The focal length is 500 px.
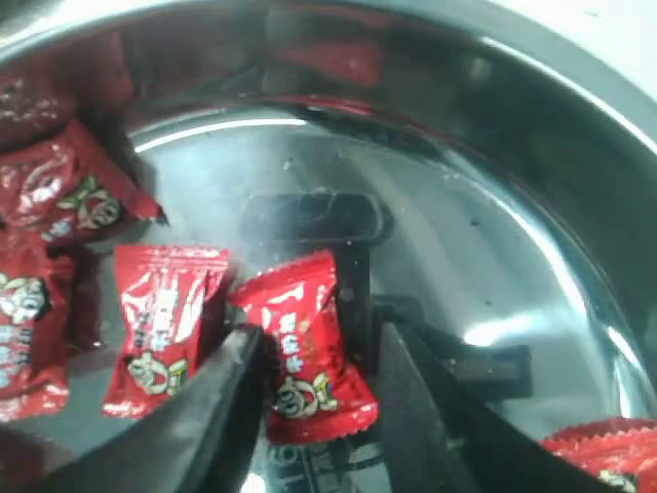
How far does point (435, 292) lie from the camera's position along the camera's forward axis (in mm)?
131

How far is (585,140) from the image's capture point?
4.07 inches

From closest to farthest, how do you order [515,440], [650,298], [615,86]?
1. [515,440]
2. [615,86]
3. [650,298]

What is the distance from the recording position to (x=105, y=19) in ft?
0.330

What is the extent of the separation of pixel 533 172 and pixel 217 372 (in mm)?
83

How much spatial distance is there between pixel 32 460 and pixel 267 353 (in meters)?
0.070

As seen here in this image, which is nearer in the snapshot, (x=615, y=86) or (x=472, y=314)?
(x=615, y=86)

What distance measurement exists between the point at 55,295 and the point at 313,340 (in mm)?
63

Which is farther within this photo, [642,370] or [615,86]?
[642,370]

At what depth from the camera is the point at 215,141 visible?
0.431ft

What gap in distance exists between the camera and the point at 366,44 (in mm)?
107

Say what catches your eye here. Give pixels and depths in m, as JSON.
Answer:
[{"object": "steel bowl", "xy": [513, 184], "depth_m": 0.126}]

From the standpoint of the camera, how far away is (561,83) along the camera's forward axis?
3.80 inches

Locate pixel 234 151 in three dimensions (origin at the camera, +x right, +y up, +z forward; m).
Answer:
(-0.024, 0.019, 0.131)

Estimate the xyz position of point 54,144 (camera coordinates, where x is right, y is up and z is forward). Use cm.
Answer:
(-6.3, 1.9, 11.8)

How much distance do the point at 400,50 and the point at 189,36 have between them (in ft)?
0.147

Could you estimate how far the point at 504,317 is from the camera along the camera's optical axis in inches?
5.12

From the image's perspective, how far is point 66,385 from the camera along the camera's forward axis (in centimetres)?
11.9
